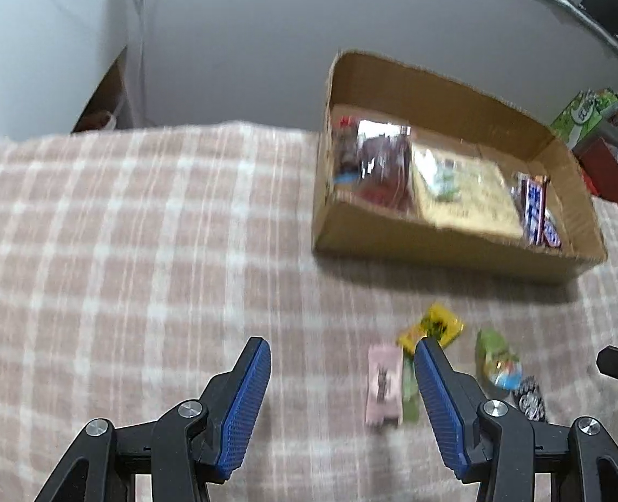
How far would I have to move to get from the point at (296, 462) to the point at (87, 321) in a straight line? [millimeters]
153 millimeters

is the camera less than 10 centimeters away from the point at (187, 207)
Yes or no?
no

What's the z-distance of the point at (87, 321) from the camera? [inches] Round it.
7 inches

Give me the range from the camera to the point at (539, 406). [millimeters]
187 millimeters

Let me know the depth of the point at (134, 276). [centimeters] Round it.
19 centimeters

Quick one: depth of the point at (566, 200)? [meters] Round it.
0.26 meters

